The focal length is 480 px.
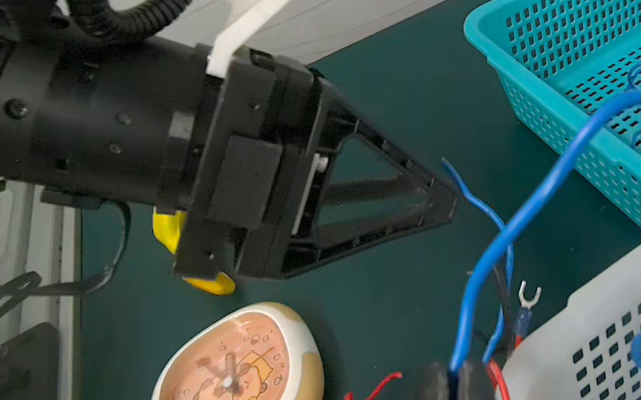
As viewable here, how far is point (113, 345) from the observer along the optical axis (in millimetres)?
451

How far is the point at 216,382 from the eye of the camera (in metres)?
0.362

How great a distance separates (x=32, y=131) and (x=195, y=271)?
0.061m

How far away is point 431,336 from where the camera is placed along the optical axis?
13.86 inches

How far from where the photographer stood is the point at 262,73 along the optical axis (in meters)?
0.152

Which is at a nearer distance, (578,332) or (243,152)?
(243,152)

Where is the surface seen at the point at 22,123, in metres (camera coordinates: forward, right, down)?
(0.167, -0.083, -0.023)

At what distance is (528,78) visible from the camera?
32.3 centimetres

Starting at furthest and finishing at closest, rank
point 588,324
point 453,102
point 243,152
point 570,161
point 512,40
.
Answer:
point 453,102 > point 512,40 > point 588,324 > point 243,152 > point 570,161

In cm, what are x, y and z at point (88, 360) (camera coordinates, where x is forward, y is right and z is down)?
(45.1, -16.5, 10.8)

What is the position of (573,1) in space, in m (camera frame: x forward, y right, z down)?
(0.404, 0.244, -0.180)

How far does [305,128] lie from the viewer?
0.172 meters

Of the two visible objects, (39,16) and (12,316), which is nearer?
(39,16)

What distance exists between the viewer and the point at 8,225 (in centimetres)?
58.6

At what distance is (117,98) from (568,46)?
0.420m

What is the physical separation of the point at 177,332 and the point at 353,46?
357 millimetres

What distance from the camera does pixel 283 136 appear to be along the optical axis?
17.4 centimetres

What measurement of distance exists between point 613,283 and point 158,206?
0.655 ft

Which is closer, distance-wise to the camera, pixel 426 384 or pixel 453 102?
pixel 426 384

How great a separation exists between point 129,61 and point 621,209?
342 millimetres

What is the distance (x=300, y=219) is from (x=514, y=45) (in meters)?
0.328

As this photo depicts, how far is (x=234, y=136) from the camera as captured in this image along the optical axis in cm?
15.6

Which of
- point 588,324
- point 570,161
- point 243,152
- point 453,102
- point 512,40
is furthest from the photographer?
point 453,102
